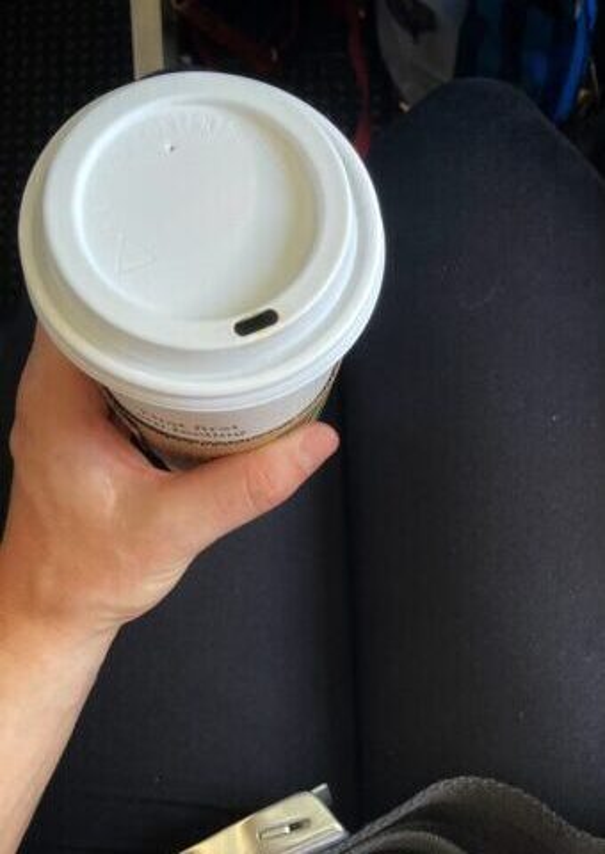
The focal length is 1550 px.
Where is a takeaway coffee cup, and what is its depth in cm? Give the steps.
Location: (201, 257)
Edges: (148, 79), (258, 442)
Size in pixels = sqrt((258 - 148)**2 + (442 - 79)**2) = 379 px
Physical size ~ 9.6 cm
Distance from the camera = focal length * physical size / size in pixels = 1550 * 9.6 / 379 = 39.3 cm
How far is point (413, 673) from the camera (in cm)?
52.9
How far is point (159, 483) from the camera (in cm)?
46.4
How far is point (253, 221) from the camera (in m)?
0.393
